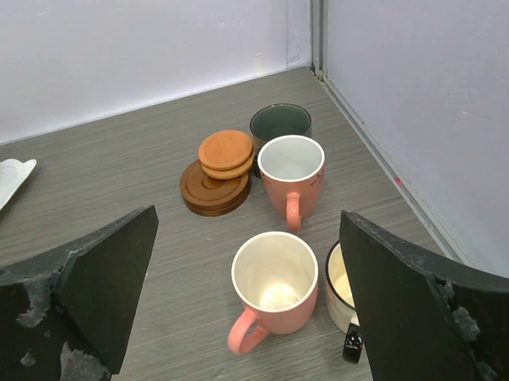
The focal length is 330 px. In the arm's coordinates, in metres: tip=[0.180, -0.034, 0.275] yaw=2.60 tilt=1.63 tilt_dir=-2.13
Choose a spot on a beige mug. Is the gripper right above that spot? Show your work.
Beige mug: at (339, 301)
Where the gripper would land: (293, 369)
Error right in the image ≈ 0.053 m
Error up in the image ≈ 0.039 m
Image right, in the arm's axes = (cos(yaw), sin(yaw)) = (cos(2.60), sin(2.60)) = (-0.857, 0.516)
Image up, in the arm's axes = (-sin(yaw), cos(yaw)) = (-0.516, -0.857)
Move = error right · image right + error up · image up = 0.053 · (-0.857, 0.516) + 0.039 · (-0.516, -0.857) = (-0.066, -0.006) m
New position = tip + move = (0.180, -0.034) + (-0.066, -0.006) = (0.114, -0.040) m
Distance to move = √((-0.066)² + (-0.006)²) = 0.066 m
Lined up (within 0.02 m)? 0.066 ≥ 0.02, so no
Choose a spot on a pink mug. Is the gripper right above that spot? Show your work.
Pink mug: at (273, 266)
Where the gripper would land: (293, 369)
Error right in the image ≈ -0.009 m
Error up in the image ≈ 0.089 m
Image right, in the arm's axes = (cos(yaw), sin(yaw)) = (cos(2.60), sin(2.60)) = (-0.857, 0.516)
Image up, in the arm's axes = (-sin(yaw), cos(yaw)) = (-0.516, -0.857)
Move = error right · image right + error up · image up = -0.009 · (-0.857, 0.516) + 0.089 · (-0.516, -0.857) = (-0.038, -0.081) m
New position = tip + move = (0.180, -0.034) + (-0.038, -0.081) = (0.142, -0.115) m
Distance to move = √((-0.038)² + (-0.081)²) = 0.089 m
Lined up (within 0.02 m)? 0.089 ≥ 0.02, so no
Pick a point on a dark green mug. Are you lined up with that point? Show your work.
Dark green mug: at (278, 120)
Where the gripper would land: (293, 369)
Error right in the image ≈ 0.011 m (as if seen from straight overhead; perspective puts the point's pixel left of the landing spot)
Error up in the image ≈ 0.327 m
Image right, in the arm's axes = (cos(yaw), sin(yaw)) = (cos(2.60), sin(2.60)) = (-0.857, 0.516)
Image up, in the arm's axes = (-sin(yaw), cos(yaw)) = (-0.516, -0.857)
Move = error right · image right + error up · image up = 0.011 · (-0.857, 0.516) + 0.327 · (-0.516, -0.857) = (-0.178, -0.275) m
New position = tip + move = (0.180, -0.034) + (-0.178, -0.275) = (0.002, -0.309) m
Distance to move = √((-0.178)² + (-0.275)²) = 0.328 m
Lined up (within 0.02 m)? 0.328 ≥ 0.02, so no
